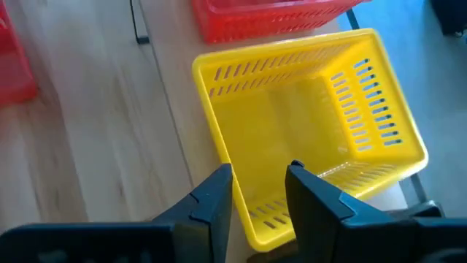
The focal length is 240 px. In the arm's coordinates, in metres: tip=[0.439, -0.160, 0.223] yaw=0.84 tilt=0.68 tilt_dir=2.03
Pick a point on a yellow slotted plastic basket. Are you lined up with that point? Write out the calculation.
Yellow slotted plastic basket: pixel (310, 128)
Where the gripper would land, going straight down: (195, 187)
Error right in the picture ≈ 0.086 m
Error up in the picture ≈ 0.051 m
Picture right, in the arm's axes = (cos(yaw), sin(yaw)) = (cos(0.84), sin(0.84)) = (0.667, 0.745)
Picture up, in the arm's axes = (-sin(yaw), cos(yaw)) = (-0.745, 0.667)
Move = error right × picture right + error up × picture up = 0.086 × (0.667, 0.745) + 0.051 × (-0.745, 0.667) = (0.019, 0.098) m
Target = tip + move = (0.439, -0.160) + (0.019, 0.098) = (0.458, -0.062) m
Length of the move = √(0.019² + 0.098²) = 0.100 m
Lined up (within 0.02 m)? 0.100 ≥ 0.02, so no
